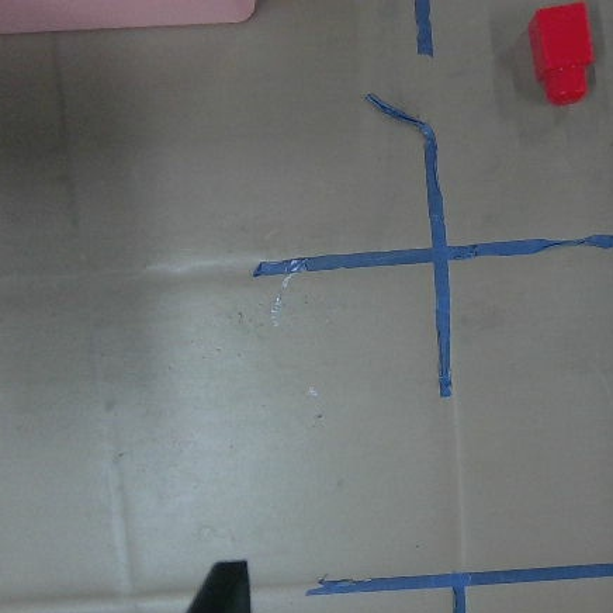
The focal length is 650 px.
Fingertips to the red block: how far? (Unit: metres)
0.366 m.
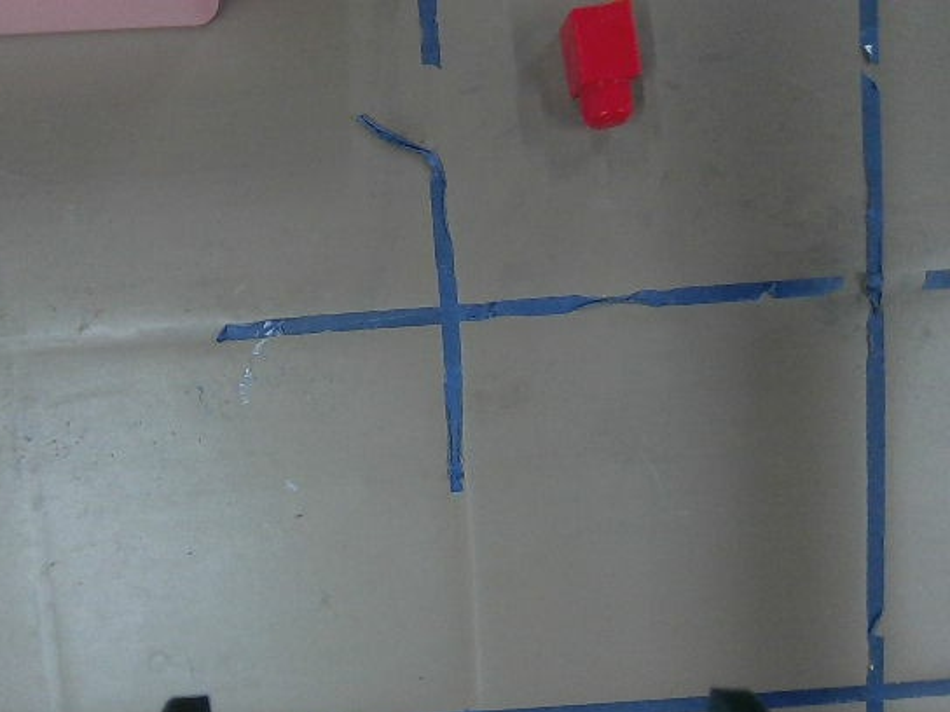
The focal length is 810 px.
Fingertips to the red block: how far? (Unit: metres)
0.364 m.
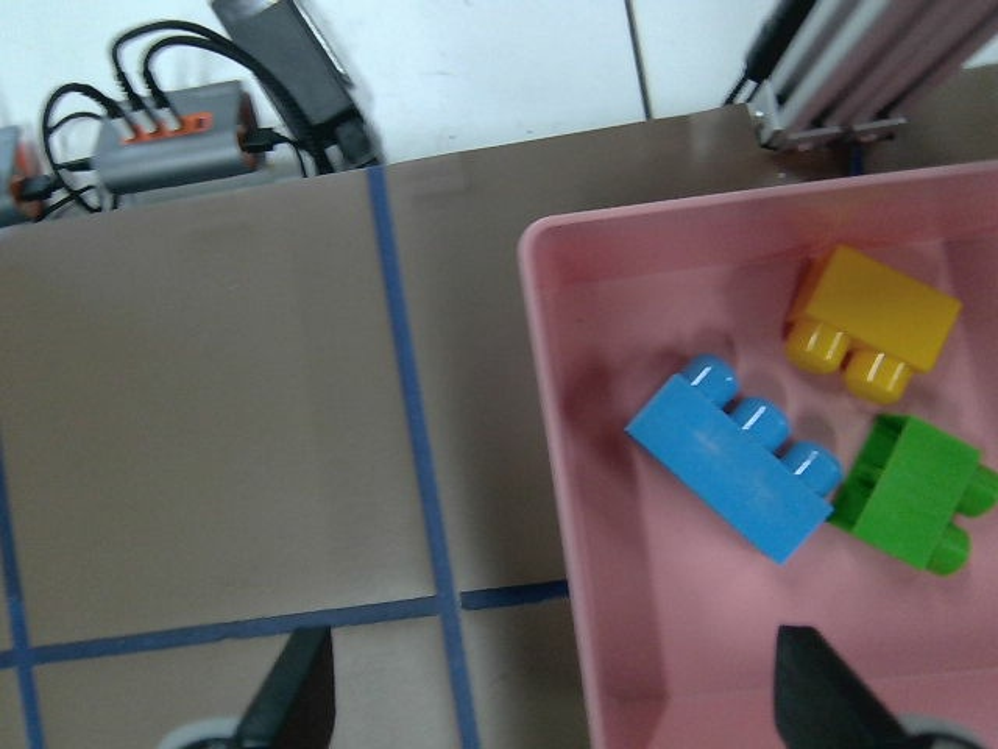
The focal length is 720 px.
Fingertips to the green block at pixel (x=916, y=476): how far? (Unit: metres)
0.255 m.
